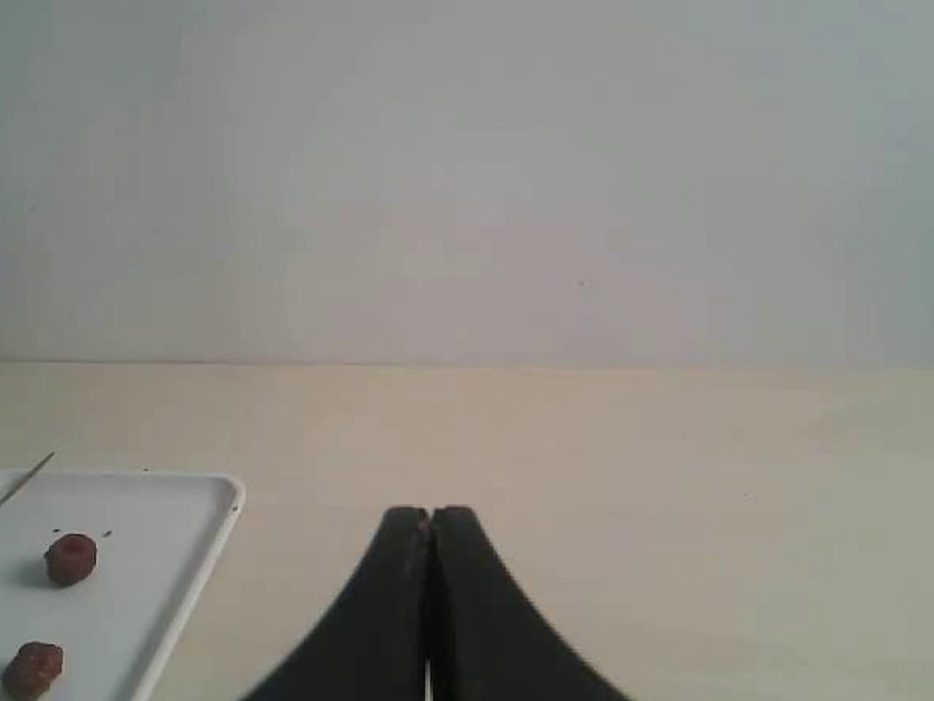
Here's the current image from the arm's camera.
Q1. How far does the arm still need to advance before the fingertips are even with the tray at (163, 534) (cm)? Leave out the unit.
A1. 30.5

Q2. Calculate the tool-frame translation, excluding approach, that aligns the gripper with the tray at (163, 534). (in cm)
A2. left 15.7, down 20.0

